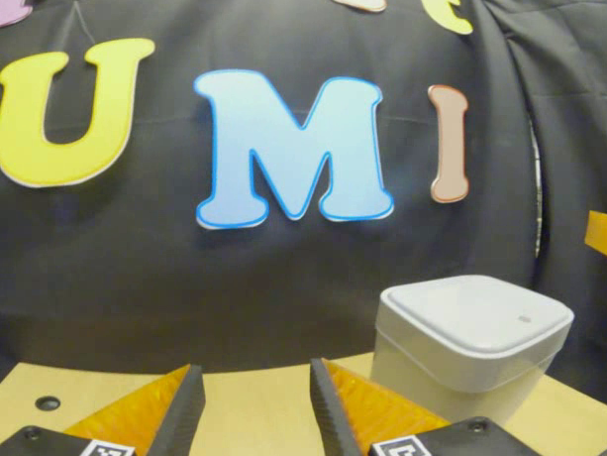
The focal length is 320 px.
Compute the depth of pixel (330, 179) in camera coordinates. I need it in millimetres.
621
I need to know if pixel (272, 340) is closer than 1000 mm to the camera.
yes
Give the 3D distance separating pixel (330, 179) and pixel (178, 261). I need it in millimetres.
343
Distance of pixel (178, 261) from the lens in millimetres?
552
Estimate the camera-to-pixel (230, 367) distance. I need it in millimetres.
616
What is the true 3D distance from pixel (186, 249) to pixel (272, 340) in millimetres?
288
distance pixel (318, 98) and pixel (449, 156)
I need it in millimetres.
306
